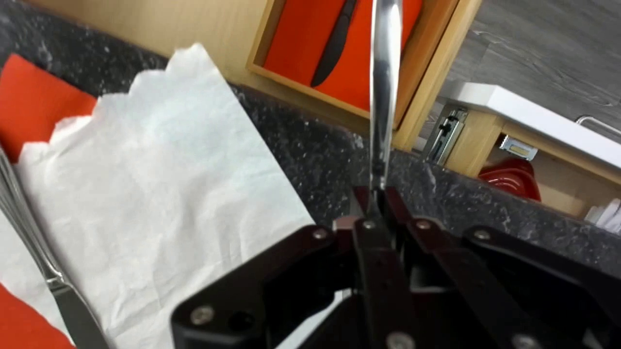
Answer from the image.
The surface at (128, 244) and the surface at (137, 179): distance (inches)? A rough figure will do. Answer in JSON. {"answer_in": 2}
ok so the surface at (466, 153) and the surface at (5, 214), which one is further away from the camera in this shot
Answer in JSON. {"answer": "surface at (466, 153)"}
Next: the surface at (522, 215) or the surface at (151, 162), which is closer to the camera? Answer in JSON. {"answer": "surface at (151, 162)"}
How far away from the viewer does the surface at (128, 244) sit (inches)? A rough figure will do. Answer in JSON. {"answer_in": 10}
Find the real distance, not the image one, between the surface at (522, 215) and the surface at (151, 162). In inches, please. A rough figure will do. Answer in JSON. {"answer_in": 11}
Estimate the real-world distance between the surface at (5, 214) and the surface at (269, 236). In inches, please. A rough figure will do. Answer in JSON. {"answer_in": 6}
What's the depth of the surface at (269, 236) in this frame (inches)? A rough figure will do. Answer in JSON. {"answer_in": 10}
